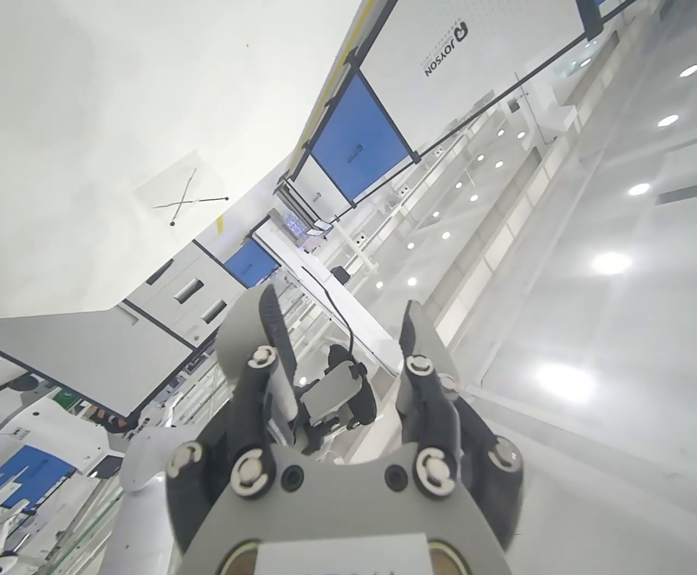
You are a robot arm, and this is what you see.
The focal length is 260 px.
Operator: How far back from the lens is the surface at 562,111, in centimetres? Number only.
Robot: 361
Operator: Quick one: depth of the surface at 373,31, in centimetres? Number only.
Robot: 188
Operator: Guess how far the surface at 491,317 is from the lens. (in centimetres) Number only.
Robot: 326
Operator: Can you tell me which is farther away, the surface at 601,122 or the surface at 478,520?
Robot: surface at 601,122
Operator: How far does the camera sit from the surface at 595,515, in centimetres? Number only.
Robot: 164
Operator: How far is the surface at 385,173 from where the picture was taken, in centimetres? Number only.
Robot: 268
